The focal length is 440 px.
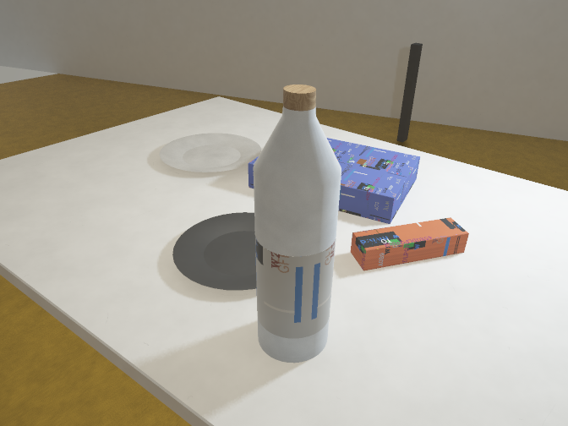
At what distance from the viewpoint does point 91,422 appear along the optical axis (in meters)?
1.362

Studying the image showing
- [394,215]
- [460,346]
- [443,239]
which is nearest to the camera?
[460,346]

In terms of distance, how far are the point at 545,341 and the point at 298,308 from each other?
33.3cm

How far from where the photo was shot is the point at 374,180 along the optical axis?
82.2 centimetres

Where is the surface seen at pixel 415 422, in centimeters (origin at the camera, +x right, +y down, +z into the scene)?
(13.8, 21.9, 45.6)

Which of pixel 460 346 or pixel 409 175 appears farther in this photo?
pixel 409 175

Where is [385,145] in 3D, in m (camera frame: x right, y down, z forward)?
(0.260, -0.171, 1.117)

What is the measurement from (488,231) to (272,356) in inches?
18.64

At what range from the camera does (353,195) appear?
2.624 feet

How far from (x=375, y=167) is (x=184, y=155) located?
17.42 inches

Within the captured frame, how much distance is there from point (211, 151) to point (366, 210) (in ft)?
1.412

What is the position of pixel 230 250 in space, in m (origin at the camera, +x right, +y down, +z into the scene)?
(-0.085, 0.060, 0.713)

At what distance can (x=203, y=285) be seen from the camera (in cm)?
62.4

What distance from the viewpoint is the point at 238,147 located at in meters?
1.073

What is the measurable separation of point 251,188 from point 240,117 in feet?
1.439

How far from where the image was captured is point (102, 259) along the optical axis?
0.699 m

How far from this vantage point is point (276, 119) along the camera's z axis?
1.273 m

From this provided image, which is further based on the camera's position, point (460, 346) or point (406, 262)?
point (406, 262)

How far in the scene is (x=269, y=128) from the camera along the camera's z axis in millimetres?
1212

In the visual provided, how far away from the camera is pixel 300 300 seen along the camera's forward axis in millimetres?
476

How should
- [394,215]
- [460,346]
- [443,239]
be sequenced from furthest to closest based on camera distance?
[394,215], [443,239], [460,346]

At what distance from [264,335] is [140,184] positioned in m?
0.513
